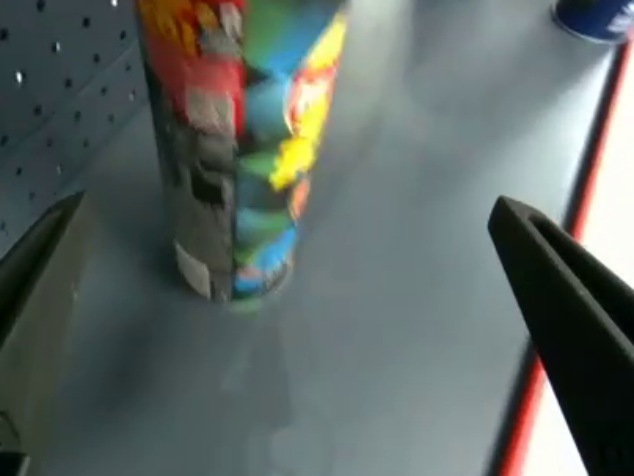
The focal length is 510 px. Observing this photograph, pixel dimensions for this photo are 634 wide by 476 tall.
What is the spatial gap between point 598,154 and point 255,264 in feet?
0.930

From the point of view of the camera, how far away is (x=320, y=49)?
6.35 inches

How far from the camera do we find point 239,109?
16.7 centimetres

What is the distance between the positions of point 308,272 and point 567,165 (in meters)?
0.209

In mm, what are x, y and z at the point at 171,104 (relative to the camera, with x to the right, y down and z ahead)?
(-50, -46, 173)

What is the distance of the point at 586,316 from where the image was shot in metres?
0.103

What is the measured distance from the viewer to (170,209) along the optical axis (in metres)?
0.240

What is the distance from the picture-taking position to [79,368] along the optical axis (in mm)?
274

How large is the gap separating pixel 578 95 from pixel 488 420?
0.284 metres

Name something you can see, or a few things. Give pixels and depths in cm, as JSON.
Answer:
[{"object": "can", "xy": [233, 117], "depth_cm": 17.0}]

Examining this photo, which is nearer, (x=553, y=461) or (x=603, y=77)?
(x=553, y=461)

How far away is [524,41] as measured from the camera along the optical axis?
46.9 centimetres

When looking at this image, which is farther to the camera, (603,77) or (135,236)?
(603,77)

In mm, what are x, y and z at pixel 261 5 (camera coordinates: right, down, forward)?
(-15, -62, 137)

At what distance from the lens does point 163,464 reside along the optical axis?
255mm

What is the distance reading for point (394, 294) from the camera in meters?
0.321

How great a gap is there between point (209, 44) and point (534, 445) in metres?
0.258

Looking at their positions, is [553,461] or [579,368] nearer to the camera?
[579,368]
